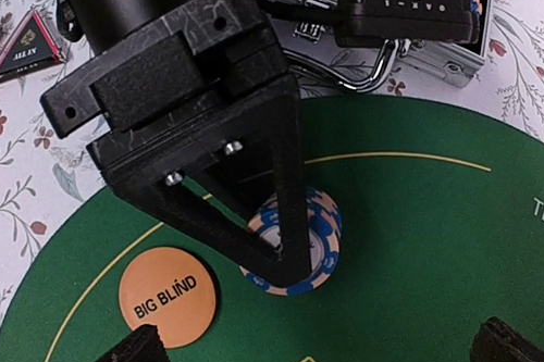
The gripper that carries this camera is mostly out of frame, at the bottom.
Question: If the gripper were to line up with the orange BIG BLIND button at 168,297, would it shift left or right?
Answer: Left.

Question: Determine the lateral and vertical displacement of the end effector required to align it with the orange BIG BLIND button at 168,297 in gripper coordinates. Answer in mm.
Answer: Left by 70 millimeters, down by 39 millimeters.

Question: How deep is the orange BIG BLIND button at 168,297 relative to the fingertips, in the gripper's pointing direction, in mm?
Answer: About 52 millimeters.

